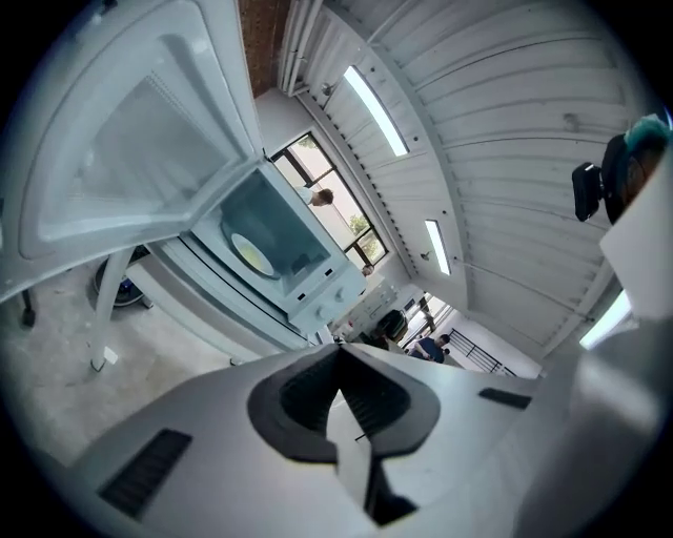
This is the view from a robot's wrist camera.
- For this image, is the point at column 413, row 147 less than 3.2 metres away from the camera?
- yes
- For this image, is the point at column 379, row 248 less than 5 metres away from the camera?
- yes
- For this image, is the point at column 431, row 234 less than 4 metres away from the camera?
- yes
